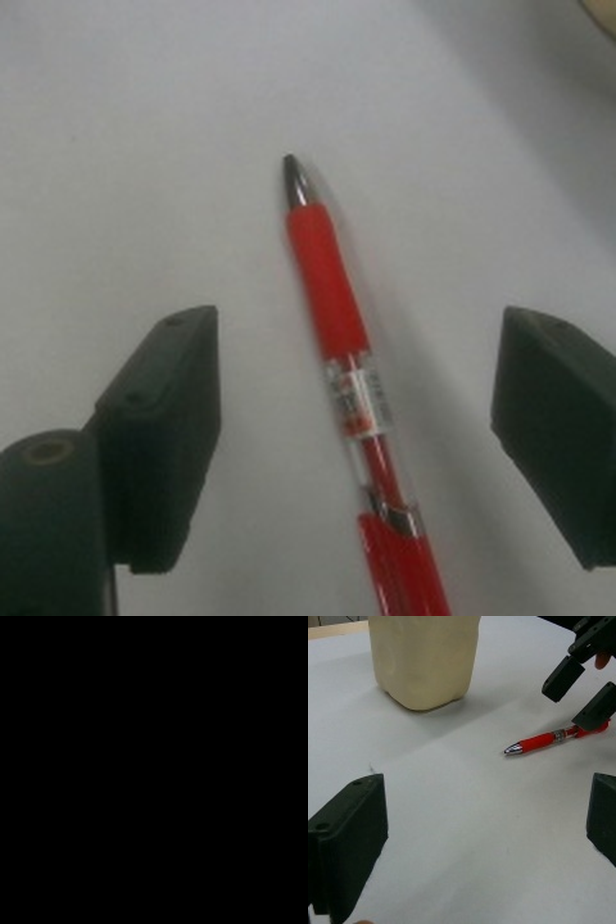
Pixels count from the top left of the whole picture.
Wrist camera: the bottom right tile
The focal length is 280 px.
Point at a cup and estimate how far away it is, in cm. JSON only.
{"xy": [426, 660], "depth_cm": 23.9}
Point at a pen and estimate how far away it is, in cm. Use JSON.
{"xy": [543, 741], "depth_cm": 26.4}
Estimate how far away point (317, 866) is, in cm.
6.7
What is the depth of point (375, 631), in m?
0.250
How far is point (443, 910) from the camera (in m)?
0.154
